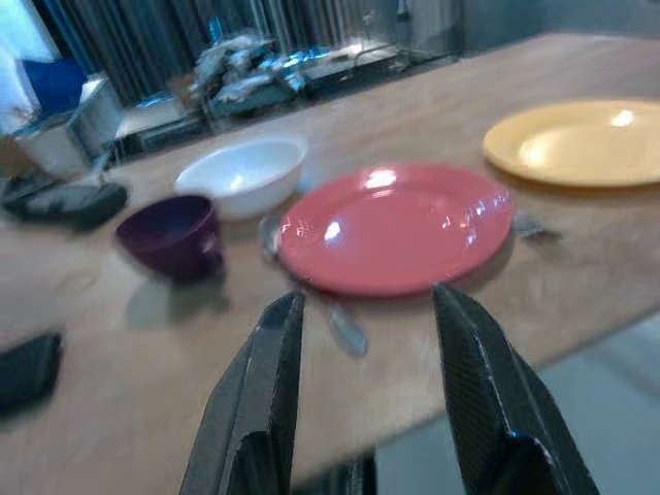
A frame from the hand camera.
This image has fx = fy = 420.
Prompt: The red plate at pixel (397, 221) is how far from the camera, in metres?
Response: 0.402

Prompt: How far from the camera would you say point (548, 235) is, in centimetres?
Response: 34.1

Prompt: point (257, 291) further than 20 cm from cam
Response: Yes.

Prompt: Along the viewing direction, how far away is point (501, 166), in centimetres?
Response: 43.6

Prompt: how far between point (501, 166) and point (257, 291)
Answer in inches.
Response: 11.0

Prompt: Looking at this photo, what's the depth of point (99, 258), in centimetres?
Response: 49.0

